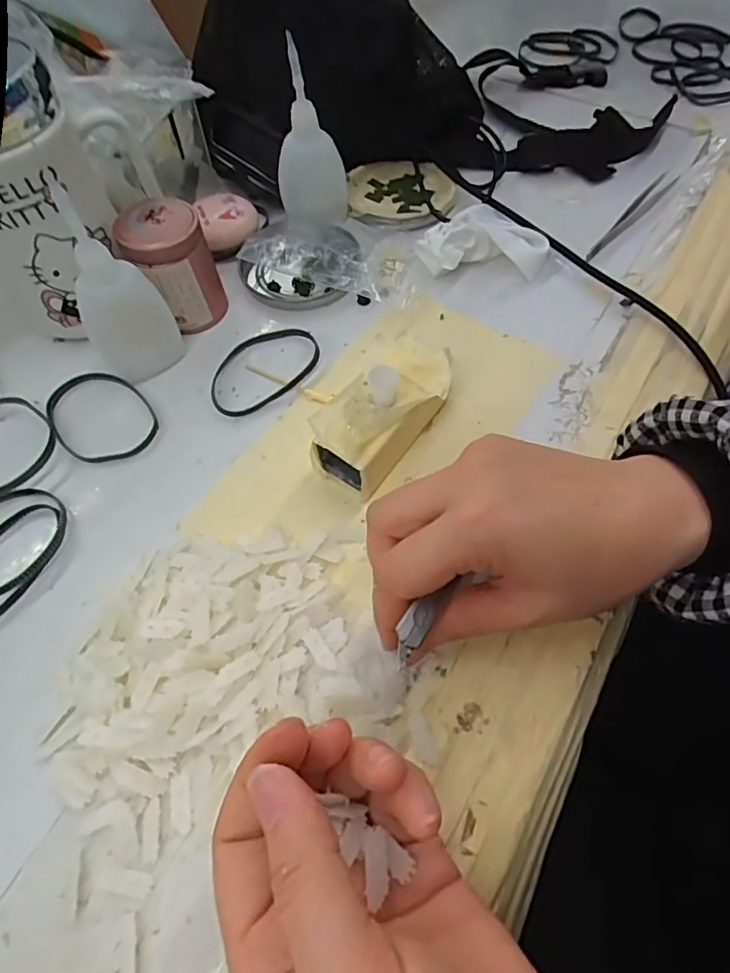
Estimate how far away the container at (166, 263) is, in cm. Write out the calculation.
Edges: (144, 199), (192, 334)
Actual size parallel to the image plane: about 8.4 cm
Size in the image = sqrt((192 - 144)^2 + (334 - 199)^2) = 143 px
Focal length: about 570 px
Distance from the camera = focal length * actual size / size in the image = 570 * 8.4 / 143 = 33.5 cm
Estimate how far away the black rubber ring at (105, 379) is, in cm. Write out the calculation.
Edges: (47, 418), (157, 418)
Actual size parallel to the image plane: about 6.1 cm
Size in the image = 157 - 47 = 110 px
Distance from the camera = focal length * actual size / size in the image = 570 * 6.1 / 110 = 31.6 cm
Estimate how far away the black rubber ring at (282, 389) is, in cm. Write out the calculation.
Edges: (211, 400), (314, 337)
Actual size parallel to the image plane: about 7.0 cm
Size in the image = sqrt((314 - 211)^2 + (400 - 337)^2) = 121 px
Distance from the camera = focal length * actual size / size in the image = 570 * 7.0 / 121 = 33.0 cm
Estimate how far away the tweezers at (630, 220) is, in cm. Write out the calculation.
Edges: (589, 261), (670, 180)
Actual size parallel to the image plane: about 8.2 cm
Size in the image = sqrt((670 - 589)^2 + (261 - 180)^2) = 115 px
Distance from the camera = focal length * actual size / size in the image = 570 * 8.2 / 115 = 40.6 cm
